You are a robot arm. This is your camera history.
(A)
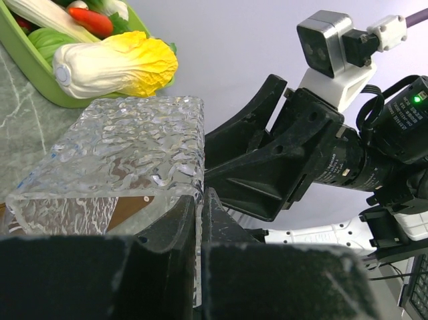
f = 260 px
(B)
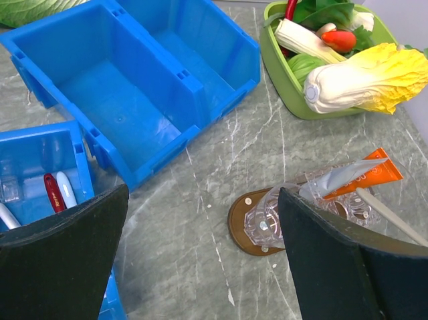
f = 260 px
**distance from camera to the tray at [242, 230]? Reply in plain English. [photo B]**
The z-distance from the camera to the tray at [242, 230] is 39.8 centimetres.

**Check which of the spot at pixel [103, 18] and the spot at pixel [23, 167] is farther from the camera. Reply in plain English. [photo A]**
Seen from the camera, of the spot at pixel [103, 18] and the spot at pixel [23, 167] the further one is the spot at pixel [103, 18].

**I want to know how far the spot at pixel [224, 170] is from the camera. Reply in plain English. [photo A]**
The depth of the spot at pixel [224, 170] is 19.7 centimetres.

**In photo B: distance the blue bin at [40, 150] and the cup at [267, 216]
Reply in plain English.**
Straight-line distance, the blue bin at [40, 150] to the cup at [267, 216]: 30.0 centimetres.

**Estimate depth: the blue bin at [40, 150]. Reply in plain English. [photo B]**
The camera is separated from the blue bin at [40, 150] by 31.0 centimetres.

